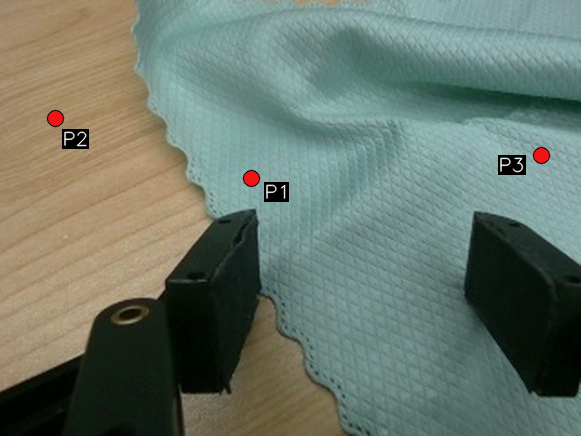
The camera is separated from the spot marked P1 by 11.4cm.
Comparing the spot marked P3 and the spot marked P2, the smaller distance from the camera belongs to the spot marked P3.
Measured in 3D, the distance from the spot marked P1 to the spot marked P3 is 8.7cm.
